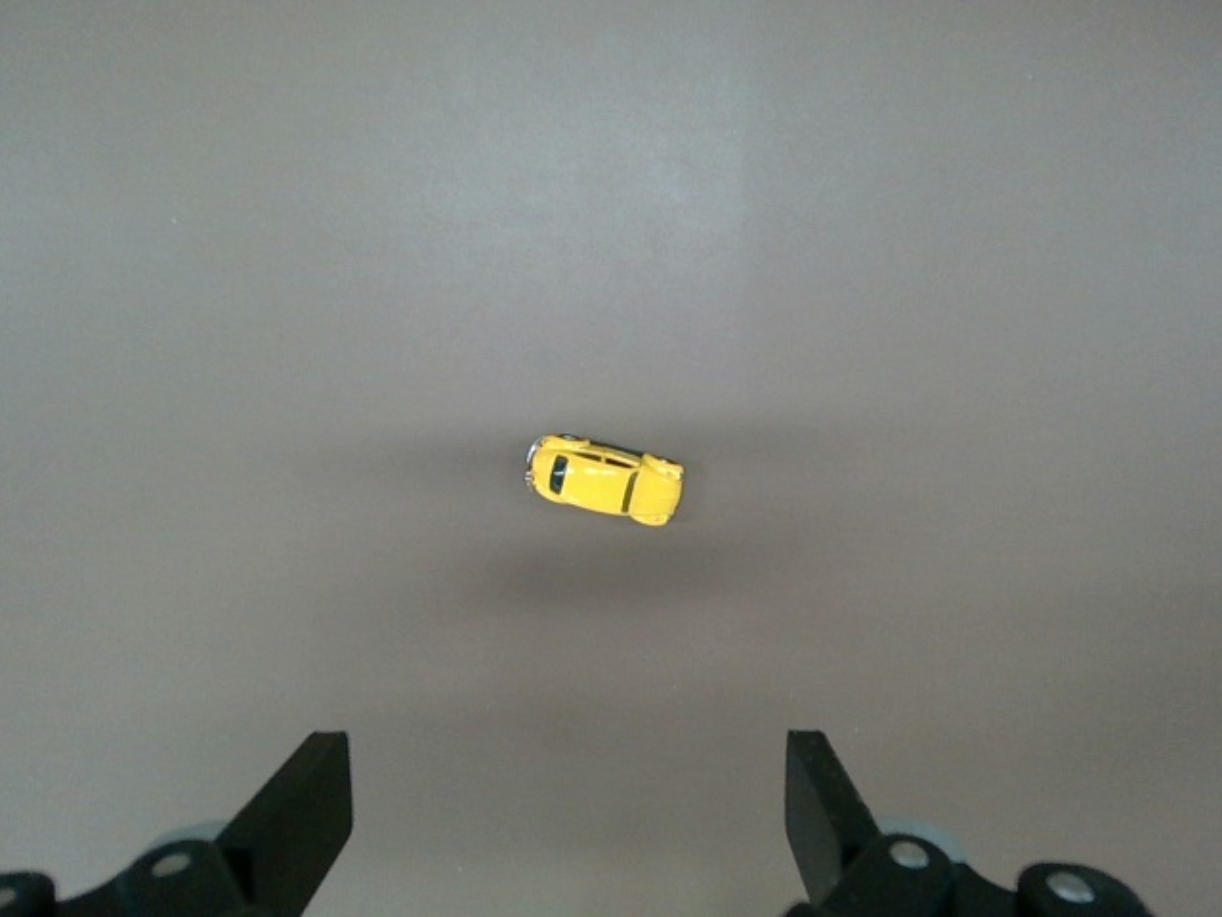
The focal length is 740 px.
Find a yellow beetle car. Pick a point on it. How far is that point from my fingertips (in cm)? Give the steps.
Where the fingertips would meet: at (570, 746), depth ≈ 16.4 cm
Yellow beetle car: at (592, 476), depth ≈ 49.8 cm
Forward = object depth − fingertip depth = 49.8 − 16.4 = 33.4 cm
Right of the fingertips ≈ -0.6 cm
Down from the fingertips ≈ -5.6 cm
Distance = √(forward² + right² + down²) = √(33.4² + (-0.6)² + (-5.6)²) = 33.9 cm
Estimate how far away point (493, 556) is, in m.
0.544
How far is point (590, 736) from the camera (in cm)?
57.7
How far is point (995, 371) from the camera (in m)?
0.517
